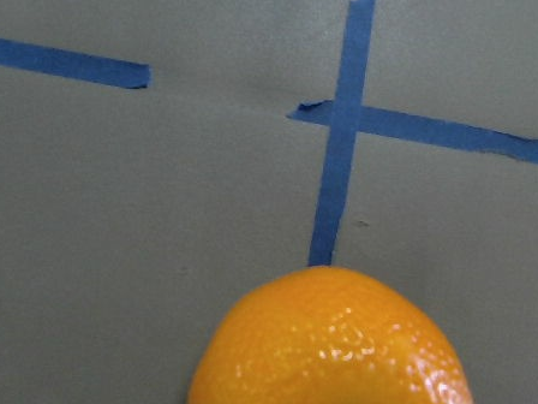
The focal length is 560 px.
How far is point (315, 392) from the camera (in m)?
0.129
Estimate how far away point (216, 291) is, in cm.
18.8
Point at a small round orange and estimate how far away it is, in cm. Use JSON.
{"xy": [322, 351], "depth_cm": 13.3}
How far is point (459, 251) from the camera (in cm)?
19.5
